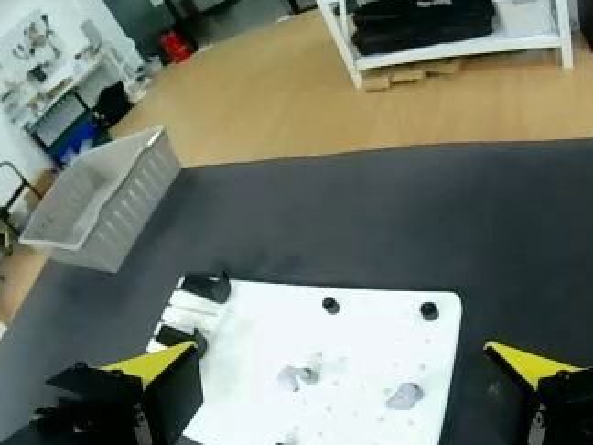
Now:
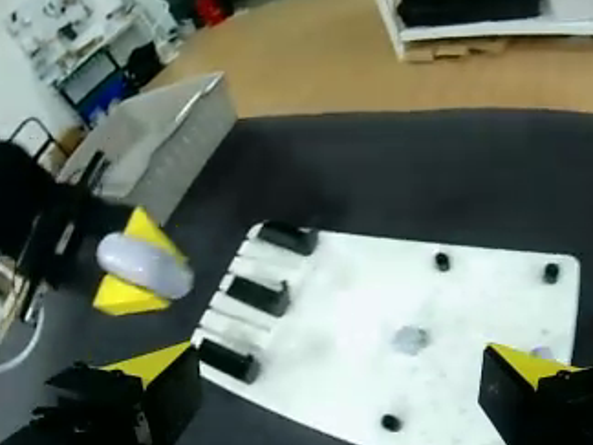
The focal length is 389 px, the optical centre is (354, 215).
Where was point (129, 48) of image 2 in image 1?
[97, 88]
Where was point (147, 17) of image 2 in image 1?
[114, 56]
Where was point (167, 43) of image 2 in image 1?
[135, 81]
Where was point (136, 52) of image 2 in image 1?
[105, 92]
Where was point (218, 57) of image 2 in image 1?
[183, 95]
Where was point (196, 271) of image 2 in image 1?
[139, 318]
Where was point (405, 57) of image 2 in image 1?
[362, 86]
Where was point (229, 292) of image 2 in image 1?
[158, 338]
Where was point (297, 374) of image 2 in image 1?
[213, 409]
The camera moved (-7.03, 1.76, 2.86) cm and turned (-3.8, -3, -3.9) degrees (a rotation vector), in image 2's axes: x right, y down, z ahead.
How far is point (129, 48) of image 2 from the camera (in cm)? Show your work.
Match in image 1: (97, 88)
Lens distortion: too large to triangulate
Depth ≈ 373.9 cm
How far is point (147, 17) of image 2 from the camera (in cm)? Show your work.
Match in image 1: (114, 56)
Lens distortion: too large to triangulate
Depth ≈ 382.5 cm
